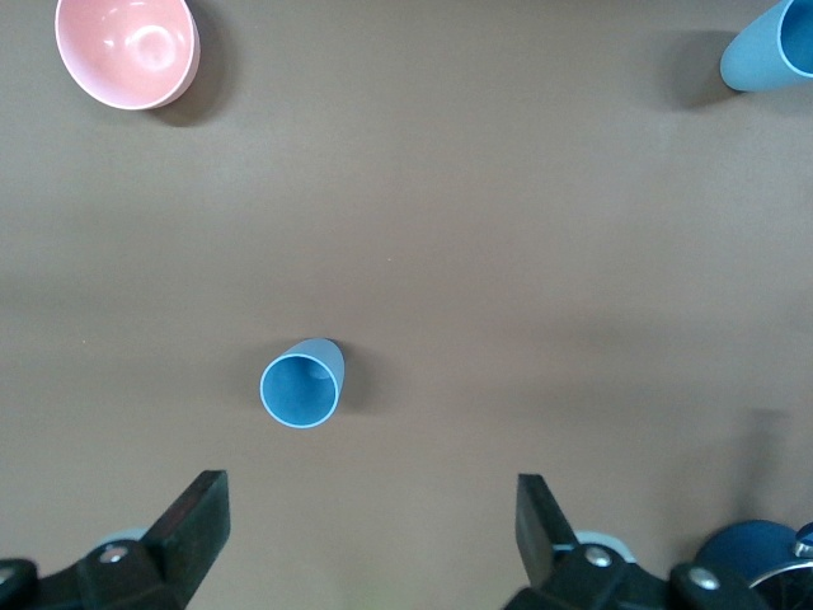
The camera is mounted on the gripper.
Operator: Which way is the light-blue cup located at (300, 384) from the fingertips, left or right, and how far? Answer in m.
Robot: 0.110 m left.
Operator: How far forward along the gripper's pointing direction does the light-blue cup located at (300, 384) sit relative to the gripper's fingertips? Answer in m.
Robot: ~0.392 m.
